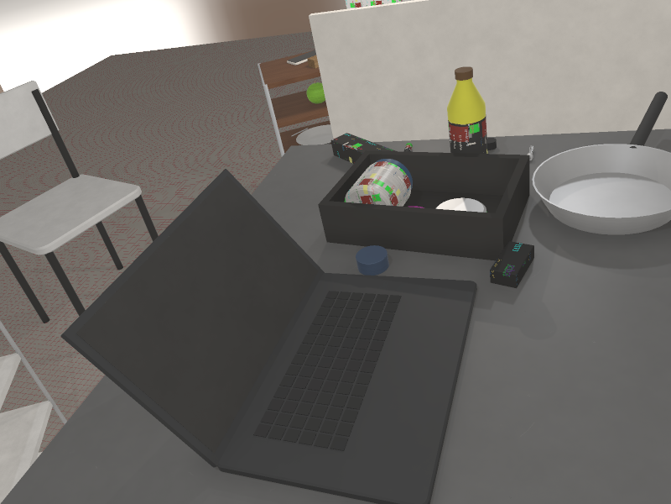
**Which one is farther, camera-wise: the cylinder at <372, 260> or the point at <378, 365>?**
the cylinder at <372, 260>

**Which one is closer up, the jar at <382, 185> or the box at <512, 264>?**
the box

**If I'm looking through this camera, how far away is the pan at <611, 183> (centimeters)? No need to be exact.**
98 centimeters

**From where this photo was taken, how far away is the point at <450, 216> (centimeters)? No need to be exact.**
86 centimeters

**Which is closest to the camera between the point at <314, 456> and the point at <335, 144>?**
the point at <314, 456>

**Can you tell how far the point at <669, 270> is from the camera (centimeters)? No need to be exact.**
78 centimeters

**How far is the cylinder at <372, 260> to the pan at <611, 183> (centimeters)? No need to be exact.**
44 centimeters

